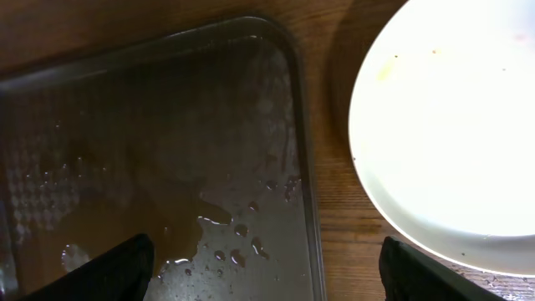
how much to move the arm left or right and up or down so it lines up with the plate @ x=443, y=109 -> right: 11.9cm / up: 2.1cm
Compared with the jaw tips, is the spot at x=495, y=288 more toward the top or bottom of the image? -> bottom
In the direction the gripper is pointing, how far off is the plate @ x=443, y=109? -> ~10.5cm
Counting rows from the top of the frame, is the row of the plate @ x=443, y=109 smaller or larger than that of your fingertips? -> smaller
